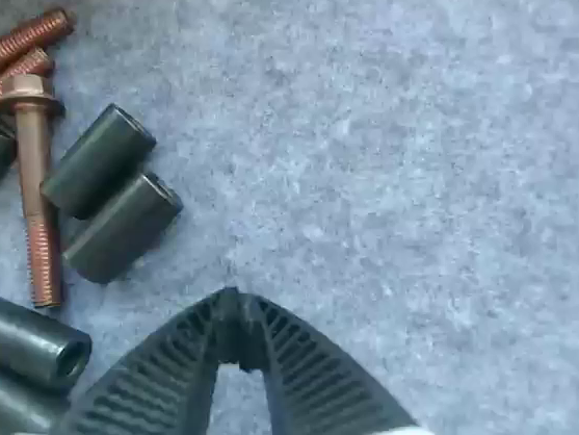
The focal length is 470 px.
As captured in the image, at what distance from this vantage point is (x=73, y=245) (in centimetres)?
14.6

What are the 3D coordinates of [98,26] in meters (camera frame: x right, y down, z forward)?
(-0.068, -0.068, 0.168)

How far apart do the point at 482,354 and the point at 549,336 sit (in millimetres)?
18

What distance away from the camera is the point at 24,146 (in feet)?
0.51

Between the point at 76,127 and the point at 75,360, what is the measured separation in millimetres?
79

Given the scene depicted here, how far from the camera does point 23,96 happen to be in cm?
15.4

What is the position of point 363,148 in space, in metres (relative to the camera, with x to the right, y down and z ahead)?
(0.023, -0.021, 0.144)

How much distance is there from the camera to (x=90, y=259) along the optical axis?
0.14 m

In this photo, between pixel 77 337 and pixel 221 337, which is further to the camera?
pixel 77 337

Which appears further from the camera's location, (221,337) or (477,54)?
(477,54)

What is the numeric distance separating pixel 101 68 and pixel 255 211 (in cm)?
7.7

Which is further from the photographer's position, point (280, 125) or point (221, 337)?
point (280, 125)

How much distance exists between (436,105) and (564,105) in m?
0.04

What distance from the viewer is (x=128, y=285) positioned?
15.5 cm

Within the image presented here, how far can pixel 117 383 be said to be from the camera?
0.298 feet

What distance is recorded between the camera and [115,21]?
167 mm

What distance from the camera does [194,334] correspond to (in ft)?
0.35
